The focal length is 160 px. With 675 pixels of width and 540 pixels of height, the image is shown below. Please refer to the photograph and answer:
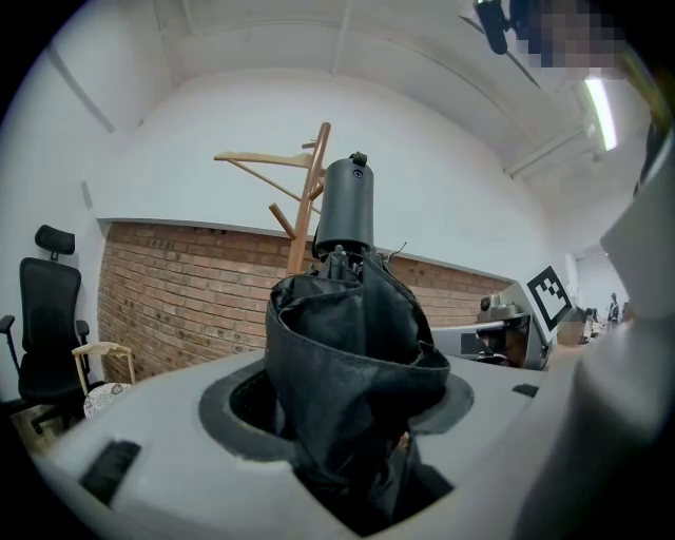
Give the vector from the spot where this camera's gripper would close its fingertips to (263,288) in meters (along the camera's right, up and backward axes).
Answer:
(-0.378, -0.041, -0.626)

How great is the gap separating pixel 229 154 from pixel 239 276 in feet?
1.98

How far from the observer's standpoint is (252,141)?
2.255 feet

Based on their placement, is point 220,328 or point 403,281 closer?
point 220,328

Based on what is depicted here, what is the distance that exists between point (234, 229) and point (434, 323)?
122.9cm

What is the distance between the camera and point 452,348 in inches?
4.80

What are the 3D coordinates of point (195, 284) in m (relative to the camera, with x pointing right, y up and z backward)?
(-0.750, -0.078, -0.669)

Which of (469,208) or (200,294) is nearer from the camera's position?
(200,294)

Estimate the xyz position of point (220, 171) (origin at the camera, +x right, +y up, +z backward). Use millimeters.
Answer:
(-607, 507, -634)

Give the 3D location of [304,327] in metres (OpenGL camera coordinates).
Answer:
(-0.020, -0.033, -0.087)

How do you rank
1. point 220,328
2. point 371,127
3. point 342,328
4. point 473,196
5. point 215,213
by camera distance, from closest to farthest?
1. point 342,328
2. point 215,213
3. point 220,328
4. point 371,127
5. point 473,196

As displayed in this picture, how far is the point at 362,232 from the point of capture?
0.342 feet

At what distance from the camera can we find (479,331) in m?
0.11

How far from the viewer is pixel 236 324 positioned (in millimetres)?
689

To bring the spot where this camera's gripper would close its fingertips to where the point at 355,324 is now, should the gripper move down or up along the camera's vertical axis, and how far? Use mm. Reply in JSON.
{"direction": "up", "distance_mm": 22}

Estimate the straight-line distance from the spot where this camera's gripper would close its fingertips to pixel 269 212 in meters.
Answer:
0.70

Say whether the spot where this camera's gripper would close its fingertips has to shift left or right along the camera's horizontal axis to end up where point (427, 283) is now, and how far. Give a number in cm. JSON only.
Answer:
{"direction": "right", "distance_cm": 54.3}

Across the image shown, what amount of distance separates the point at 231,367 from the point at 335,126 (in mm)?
1211

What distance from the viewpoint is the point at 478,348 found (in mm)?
108

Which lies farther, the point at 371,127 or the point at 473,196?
the point at 473,196

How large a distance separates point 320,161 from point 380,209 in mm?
457

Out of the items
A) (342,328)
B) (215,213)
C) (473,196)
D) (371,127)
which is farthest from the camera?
(473,196)

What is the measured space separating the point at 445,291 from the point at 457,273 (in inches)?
6.96

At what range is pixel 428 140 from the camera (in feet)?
3.13

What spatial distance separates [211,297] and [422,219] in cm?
119.9

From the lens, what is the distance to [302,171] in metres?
0.71

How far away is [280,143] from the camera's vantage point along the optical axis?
0.71m
